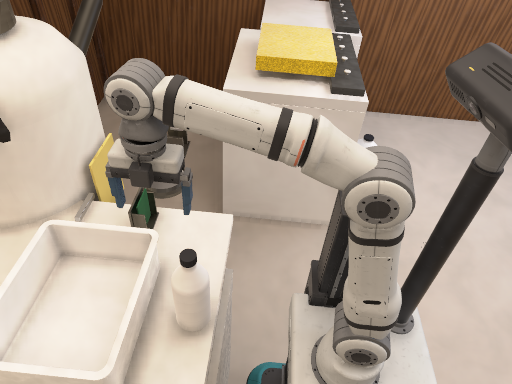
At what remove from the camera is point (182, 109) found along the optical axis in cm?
51.4

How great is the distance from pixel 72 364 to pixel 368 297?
2.302 feet

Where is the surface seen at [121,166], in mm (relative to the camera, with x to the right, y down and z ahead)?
(-213, -40, 608)

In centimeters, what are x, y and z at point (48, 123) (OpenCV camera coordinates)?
(-58.6, -19.4, 108.6)

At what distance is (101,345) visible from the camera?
36.96 inches

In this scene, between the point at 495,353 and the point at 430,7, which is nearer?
the point at 495,353

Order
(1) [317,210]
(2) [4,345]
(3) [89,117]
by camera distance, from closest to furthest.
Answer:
(2) [4,345], (3) [89,117], (1) [317,210]

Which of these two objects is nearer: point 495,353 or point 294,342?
point 294,342

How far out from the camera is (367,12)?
10.161 feet

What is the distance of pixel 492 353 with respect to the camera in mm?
1964

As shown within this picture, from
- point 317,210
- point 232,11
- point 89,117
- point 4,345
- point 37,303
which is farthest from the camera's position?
point 232,11

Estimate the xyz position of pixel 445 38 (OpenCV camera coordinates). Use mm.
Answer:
(1569, -1271, 3185)

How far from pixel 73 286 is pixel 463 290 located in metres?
2.101

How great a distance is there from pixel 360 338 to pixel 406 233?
1.953 metres

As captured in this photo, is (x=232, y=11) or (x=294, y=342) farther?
(x=232, y=11)

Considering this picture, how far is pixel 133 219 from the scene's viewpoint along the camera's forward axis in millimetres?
1145

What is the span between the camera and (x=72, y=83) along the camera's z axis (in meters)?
1.125

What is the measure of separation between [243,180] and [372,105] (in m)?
1.906

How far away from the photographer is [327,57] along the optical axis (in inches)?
79.33

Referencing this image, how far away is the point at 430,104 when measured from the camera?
3.591m

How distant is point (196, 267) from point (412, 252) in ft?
6.339

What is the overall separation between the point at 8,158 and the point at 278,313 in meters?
1.480

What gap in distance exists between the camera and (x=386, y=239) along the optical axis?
0.581 metres
